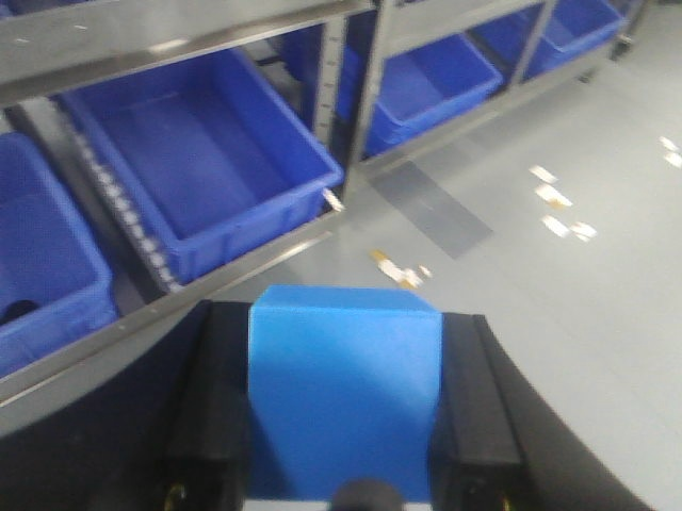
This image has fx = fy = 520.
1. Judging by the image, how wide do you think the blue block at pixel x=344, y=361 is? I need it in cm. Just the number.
3.5
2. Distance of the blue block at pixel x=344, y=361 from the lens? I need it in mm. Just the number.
99
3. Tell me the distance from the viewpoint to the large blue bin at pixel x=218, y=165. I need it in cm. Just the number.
114.5
